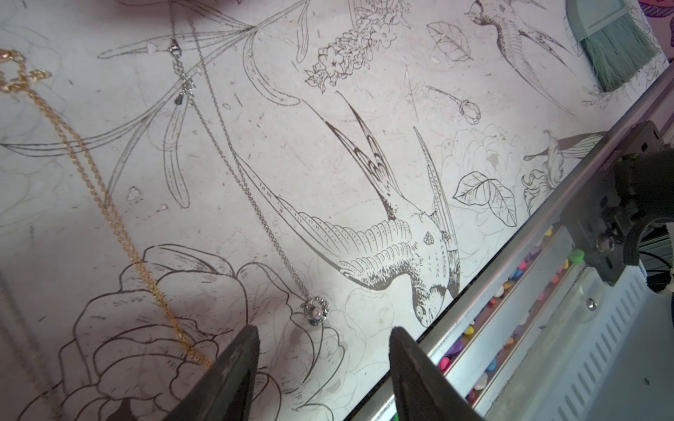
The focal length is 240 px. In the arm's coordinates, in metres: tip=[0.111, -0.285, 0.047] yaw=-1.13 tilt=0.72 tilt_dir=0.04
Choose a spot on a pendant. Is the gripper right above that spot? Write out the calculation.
Pendant: at (317, 309)
Where the gripper would land: (303, 315)
Gap right in the picture: about 0.009 m
Gap up in the picture: about 0.002 m
Picture right, in the arm's axes = (cos(yaw), sin(yaw)) = (cos(-1.13), sin(-1.13)) = (0.427, -0.904)
Picture up, in the arm's axes = (-sin(yaw), cos(yaw)) = (0.904, 0.427)
Move = gap right * picture right + gap up * picture up = 0.009 * (0.427, -0.904) + 0.002 * (0.904, 0.427) = (0.006, -0.007) m
Target = tip + move = (0.111, -0.285) + (0.006, -0.007) = (0.117, -0.292) m
Distance to move = sqrt(0.006^2 + (-0.007)^2) = 0.009 m
Lined up (within 0.02 m)? 0.009 < 0.02, so yes
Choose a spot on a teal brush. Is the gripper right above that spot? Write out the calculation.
Teal brush: at (600, 21)
Where the gripper would land: (303, 315)
Gap right in the picture: about 0.335 m
Gap up in the picture: about 0.271 m
Picture right, in the arm's axes = (cos(yaw), sin(yaw)) = (cos(-1.13), sin(-1.13)) = (0.427, -0.904)
Picture up, in the arm's axes = (-sin(yaw), cos(yaw)) = (0.904, 0.427)
Move = gap right * picture right + gap up * picture up = 0.335 * (0.427, -0.904) + 0.271 * (0.904, 0.427) = (0.388, -0.187) m
Target = tip + move = (0.111, -0.285) + (0.388, -0.187) = (0.499, -0.472) m
Distance to move = sqrt(0.388^2 + (-0.187)^2) = 0.431 m
Lined up (within 0.02 m)? 0.431 >= 0.02, so no
